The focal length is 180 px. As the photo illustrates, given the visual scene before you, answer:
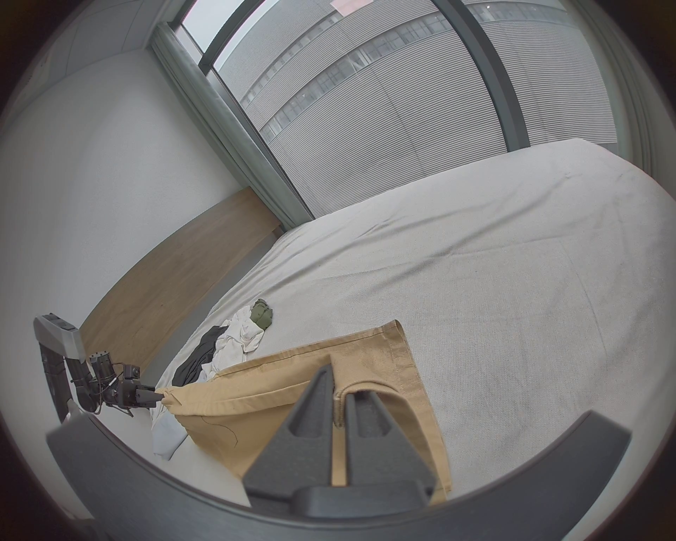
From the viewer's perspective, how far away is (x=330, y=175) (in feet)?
3.708

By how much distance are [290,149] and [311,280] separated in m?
1.054

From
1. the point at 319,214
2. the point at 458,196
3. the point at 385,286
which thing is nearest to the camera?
the point at 385,286

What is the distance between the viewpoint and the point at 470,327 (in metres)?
0.203

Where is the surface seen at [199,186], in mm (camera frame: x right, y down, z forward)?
(-952, -584, 1007)

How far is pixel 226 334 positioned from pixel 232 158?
1244 millimetres

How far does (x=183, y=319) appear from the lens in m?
0.776

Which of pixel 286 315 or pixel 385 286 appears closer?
pixel 385 286

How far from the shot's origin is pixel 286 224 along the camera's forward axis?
137.6cm

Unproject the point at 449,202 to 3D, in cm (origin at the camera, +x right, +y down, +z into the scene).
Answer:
(33.5, -20.6, 47.3)

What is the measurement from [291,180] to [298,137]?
32.0 cm

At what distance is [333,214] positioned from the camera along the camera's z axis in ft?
3.518

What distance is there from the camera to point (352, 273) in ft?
1.509

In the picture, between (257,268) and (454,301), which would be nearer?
(454,301)

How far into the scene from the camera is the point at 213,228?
0.998 m

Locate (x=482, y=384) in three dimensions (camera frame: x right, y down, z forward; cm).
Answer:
(15.8, 12.2, 14.6)

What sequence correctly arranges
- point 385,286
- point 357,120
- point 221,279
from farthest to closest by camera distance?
1. point 221,279
2. point 357,120
3. point 385,286

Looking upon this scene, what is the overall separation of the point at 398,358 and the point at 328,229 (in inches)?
29.37

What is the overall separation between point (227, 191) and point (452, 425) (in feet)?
5.245

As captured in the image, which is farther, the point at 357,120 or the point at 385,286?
the point at 357,120

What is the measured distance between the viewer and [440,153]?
2.616ft

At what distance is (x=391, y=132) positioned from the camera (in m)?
0.834

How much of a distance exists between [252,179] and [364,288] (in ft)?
4.016
